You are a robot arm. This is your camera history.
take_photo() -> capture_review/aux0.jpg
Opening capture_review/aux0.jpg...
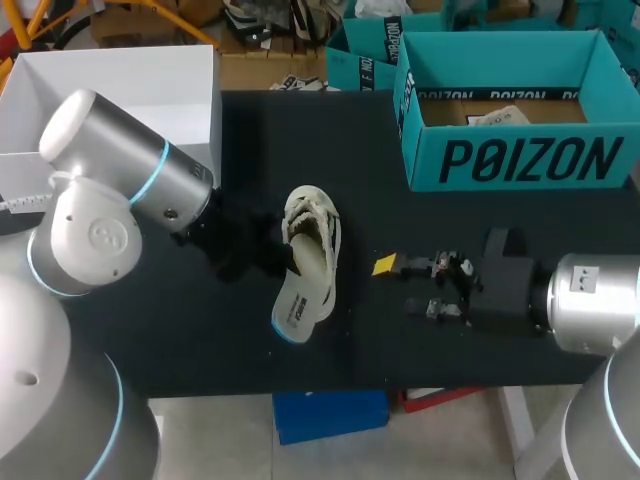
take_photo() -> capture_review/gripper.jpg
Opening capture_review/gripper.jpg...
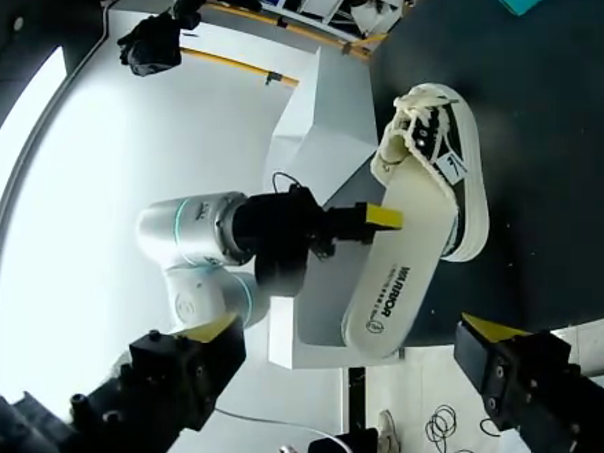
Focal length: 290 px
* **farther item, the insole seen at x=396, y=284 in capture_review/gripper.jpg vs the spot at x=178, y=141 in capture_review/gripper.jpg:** the spot at x=178, y=141 in capture_review/gripper.jpg
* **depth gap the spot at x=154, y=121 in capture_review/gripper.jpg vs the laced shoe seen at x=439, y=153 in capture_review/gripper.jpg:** 134.1 centimetres
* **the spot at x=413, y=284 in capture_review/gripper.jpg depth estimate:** 25.2 centimetres
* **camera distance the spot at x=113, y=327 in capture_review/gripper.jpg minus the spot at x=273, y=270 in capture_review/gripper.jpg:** 96.5 centimetres
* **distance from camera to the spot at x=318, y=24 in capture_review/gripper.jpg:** 197.9 centimetres
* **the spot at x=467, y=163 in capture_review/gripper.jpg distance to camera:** 28.5 centimetres
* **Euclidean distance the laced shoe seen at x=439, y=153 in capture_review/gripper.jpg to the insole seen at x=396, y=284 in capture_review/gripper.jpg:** 14.9 centimetres
